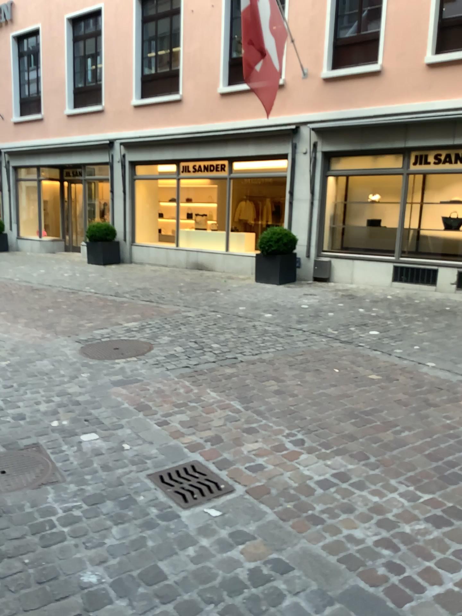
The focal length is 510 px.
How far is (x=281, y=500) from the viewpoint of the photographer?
7.99 feet

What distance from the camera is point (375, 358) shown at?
4.89 meters

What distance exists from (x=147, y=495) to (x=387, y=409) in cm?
190

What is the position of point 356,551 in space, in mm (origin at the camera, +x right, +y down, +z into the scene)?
(510, 1010, 2064)

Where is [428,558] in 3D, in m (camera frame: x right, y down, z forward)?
(0.79, 1.02, 2.03)

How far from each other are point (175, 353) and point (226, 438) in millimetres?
1942

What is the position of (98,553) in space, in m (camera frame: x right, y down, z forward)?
(-0.52, 1.00, 2.02)

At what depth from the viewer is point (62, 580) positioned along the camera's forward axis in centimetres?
187

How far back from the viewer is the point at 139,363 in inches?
184

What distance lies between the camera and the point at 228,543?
210cm

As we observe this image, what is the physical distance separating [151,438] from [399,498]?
147 cm

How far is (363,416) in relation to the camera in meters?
3.46

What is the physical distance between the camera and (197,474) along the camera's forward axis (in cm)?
269

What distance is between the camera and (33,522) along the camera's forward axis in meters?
2.22

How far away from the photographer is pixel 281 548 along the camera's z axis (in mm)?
2078

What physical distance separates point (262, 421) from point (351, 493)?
3.24 feet
